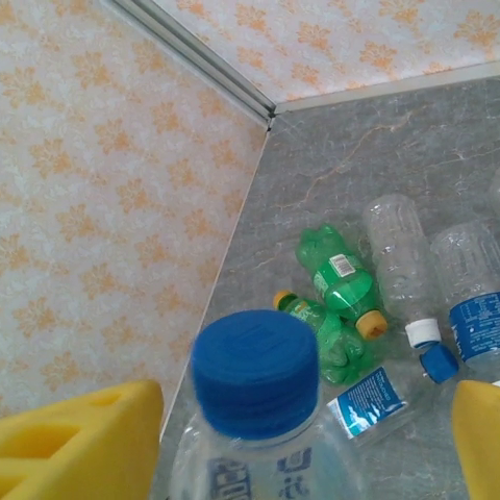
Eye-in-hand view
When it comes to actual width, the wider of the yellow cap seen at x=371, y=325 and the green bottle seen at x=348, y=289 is the green bottle.
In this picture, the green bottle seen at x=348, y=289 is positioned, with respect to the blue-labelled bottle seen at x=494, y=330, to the left.
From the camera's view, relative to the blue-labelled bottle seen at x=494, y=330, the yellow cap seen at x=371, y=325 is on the left.
